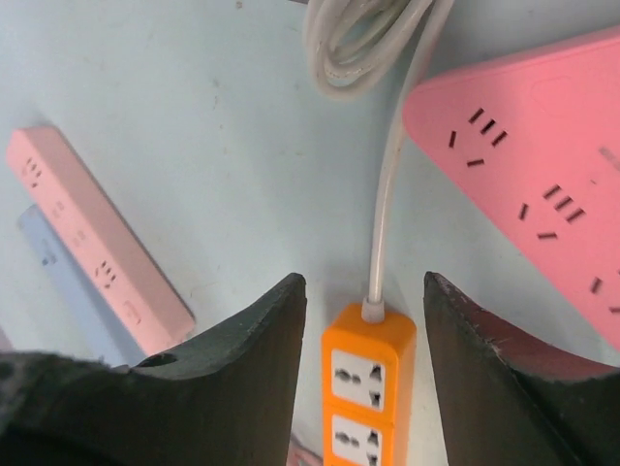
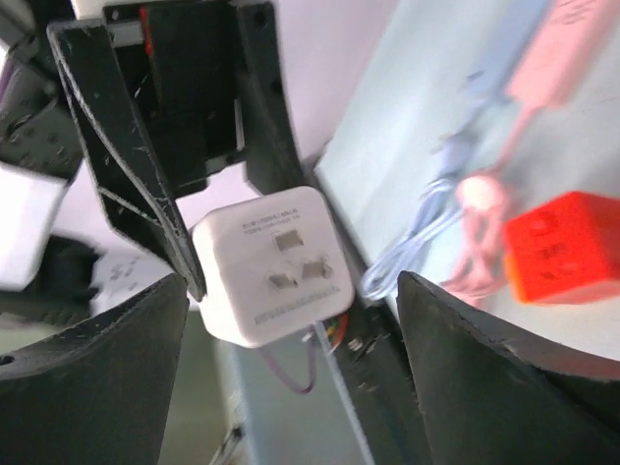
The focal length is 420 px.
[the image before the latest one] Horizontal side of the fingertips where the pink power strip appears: left
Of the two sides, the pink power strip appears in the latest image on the right.
